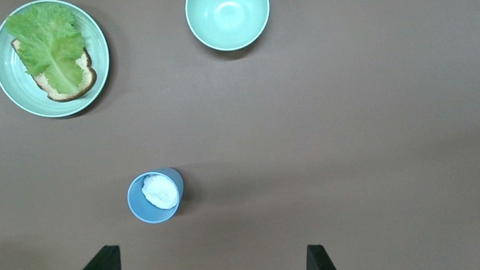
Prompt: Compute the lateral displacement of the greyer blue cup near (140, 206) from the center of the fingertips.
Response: 14.2cm to the left.

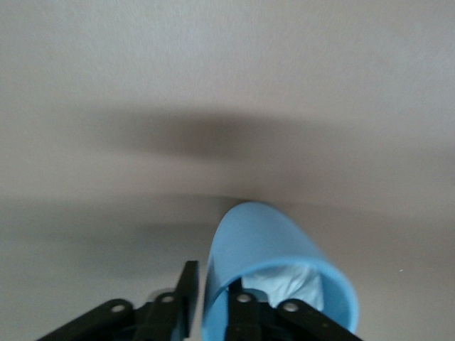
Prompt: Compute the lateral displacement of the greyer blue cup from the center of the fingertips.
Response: 2.7cm to the right.

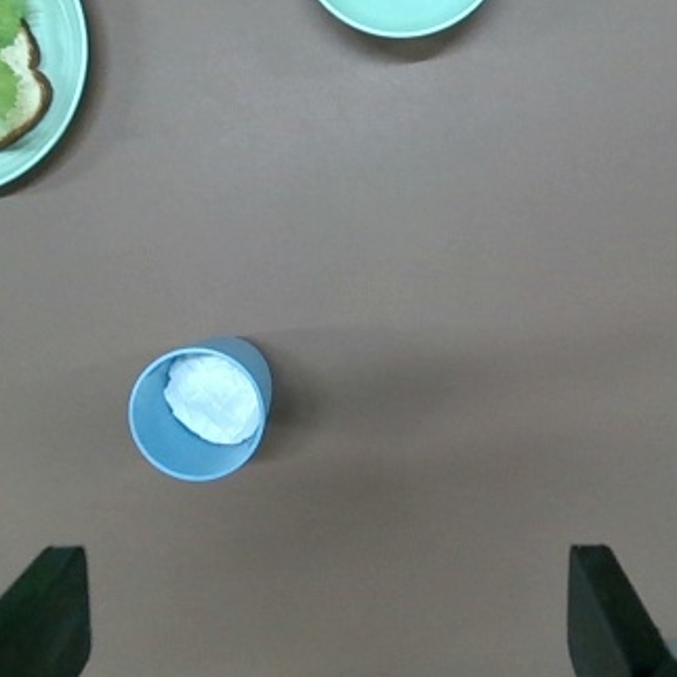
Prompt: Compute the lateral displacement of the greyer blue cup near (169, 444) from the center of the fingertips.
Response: 12.3cm to the left.

